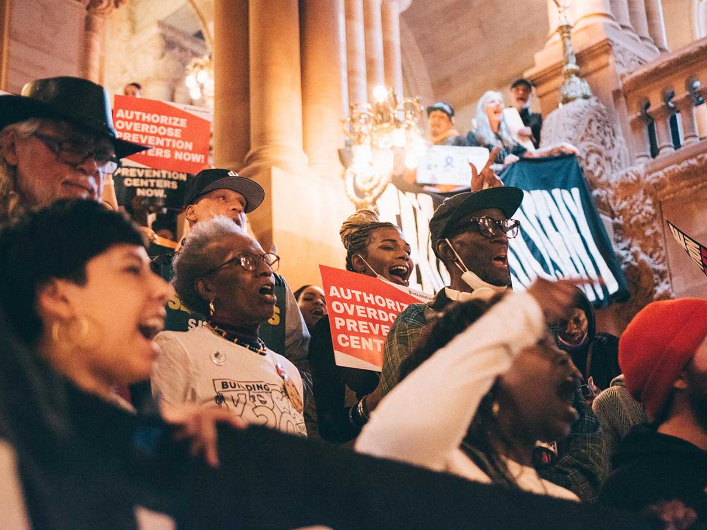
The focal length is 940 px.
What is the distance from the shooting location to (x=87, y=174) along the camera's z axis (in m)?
3.17

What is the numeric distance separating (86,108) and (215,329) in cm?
95

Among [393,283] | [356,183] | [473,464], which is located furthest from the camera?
[356,183]

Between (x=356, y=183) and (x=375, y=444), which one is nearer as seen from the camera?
(x=375, y=444)

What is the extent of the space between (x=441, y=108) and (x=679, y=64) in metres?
2.92

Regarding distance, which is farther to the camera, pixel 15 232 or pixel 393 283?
pixel 393 283

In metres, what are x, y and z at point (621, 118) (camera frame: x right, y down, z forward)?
(3.38, -1.85, 11.83)

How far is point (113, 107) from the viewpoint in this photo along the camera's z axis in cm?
790

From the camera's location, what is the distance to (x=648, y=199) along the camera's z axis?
36.6 ft

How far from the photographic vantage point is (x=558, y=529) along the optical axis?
2.15 metres

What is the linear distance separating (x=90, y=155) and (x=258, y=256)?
34.2 inches

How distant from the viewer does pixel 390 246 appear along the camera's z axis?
5331 millimetres

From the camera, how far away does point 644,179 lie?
36.9ft

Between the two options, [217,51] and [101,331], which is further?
[217,51]

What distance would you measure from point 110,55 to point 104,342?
21716 mm

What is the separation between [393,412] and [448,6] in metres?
20.5

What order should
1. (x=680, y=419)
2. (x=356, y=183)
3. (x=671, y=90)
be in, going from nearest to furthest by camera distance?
(x=680, y=419), (x=356, y=183), (x=671, y=90)

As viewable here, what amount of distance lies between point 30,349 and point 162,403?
1.04 metres

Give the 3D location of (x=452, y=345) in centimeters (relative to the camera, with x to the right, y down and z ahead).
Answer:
(23, 18, 213)

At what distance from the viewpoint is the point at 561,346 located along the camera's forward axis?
17.2 feet

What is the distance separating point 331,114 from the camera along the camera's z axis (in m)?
9.65

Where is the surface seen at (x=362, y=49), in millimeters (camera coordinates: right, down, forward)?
(119, -2917, 12672)

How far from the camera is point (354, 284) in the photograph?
4840 mm
